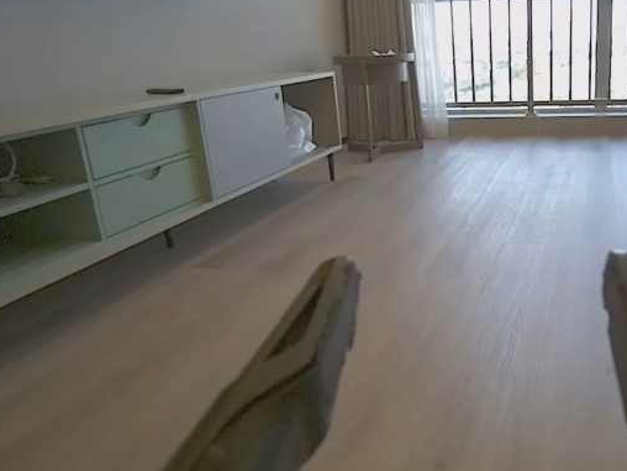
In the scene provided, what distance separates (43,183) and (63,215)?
10.2 centimetres

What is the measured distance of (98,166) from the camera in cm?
163.1

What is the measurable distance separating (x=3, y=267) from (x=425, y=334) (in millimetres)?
951

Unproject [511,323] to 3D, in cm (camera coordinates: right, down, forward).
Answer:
(43.6, 20.2, 132.3)

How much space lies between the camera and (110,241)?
168.5 cm

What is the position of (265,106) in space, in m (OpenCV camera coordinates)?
(-0.157, -0.441, 2.191)

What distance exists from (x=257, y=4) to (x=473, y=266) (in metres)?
1.653

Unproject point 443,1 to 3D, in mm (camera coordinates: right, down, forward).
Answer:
(734, -1351, 3396)

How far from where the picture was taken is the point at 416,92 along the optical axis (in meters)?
3.219

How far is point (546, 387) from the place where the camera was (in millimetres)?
1081

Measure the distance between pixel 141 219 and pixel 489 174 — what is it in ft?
4.735

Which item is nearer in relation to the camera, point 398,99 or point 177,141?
point 177,141

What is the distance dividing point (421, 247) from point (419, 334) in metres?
0.531

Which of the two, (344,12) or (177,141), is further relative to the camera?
(344,12)

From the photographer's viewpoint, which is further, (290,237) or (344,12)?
(344,12)

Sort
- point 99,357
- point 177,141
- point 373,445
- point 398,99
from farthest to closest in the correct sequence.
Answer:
1. point 398,99
2. point 177,141
3. point 99,357
4. point 373,445

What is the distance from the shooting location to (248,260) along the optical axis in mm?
1951

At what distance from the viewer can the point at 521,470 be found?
90.7cm

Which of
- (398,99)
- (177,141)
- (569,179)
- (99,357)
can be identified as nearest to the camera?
(99,357)

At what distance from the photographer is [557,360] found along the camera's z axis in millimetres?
1158

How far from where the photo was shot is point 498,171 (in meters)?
2.592

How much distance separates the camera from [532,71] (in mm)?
3290

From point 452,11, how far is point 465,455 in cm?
298.0
